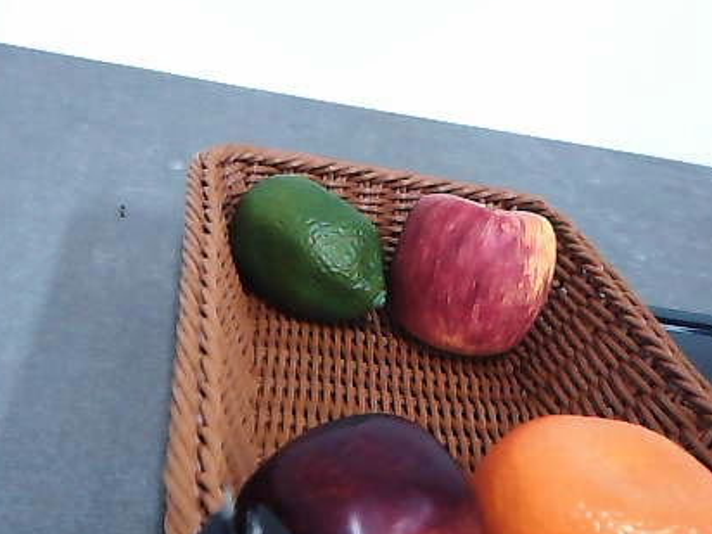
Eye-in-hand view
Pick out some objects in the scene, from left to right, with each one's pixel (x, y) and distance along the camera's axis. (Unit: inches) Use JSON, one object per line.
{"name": "green avocado", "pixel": [308, 253], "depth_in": 13.7}
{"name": "red apple", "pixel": [467, 279], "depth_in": 13.2}

